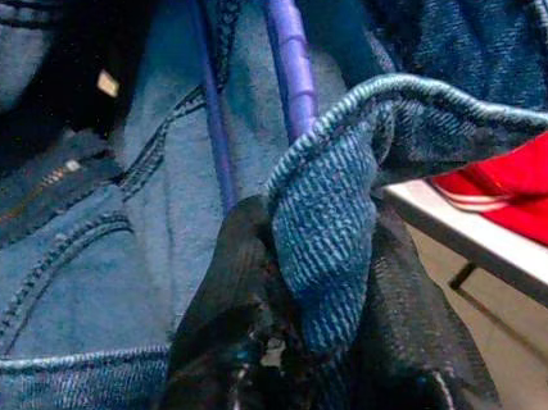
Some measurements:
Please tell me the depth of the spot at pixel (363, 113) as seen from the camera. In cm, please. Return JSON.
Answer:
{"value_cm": 6.1}
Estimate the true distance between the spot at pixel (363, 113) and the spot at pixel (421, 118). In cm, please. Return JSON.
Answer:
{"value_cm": 1.1}
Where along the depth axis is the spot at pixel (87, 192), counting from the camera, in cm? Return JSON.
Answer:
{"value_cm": 22.0}
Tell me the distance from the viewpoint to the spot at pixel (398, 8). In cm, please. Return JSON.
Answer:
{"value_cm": 11.1}
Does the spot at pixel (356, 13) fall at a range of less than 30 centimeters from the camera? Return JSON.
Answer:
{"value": true}
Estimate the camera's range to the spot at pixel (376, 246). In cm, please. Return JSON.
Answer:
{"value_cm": 7.3}
